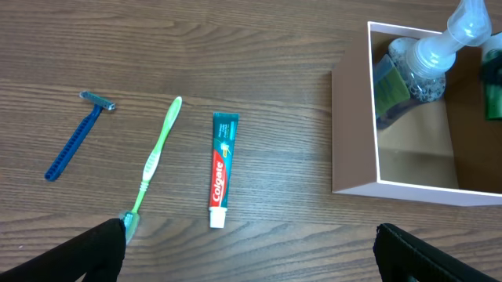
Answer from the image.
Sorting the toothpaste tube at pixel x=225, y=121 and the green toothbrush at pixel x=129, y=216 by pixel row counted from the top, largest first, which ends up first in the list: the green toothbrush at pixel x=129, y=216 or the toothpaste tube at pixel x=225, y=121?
the green toothbrush
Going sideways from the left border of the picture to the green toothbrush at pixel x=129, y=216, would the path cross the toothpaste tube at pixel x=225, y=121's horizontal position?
no
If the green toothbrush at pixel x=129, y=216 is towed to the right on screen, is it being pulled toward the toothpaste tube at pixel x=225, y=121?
yes
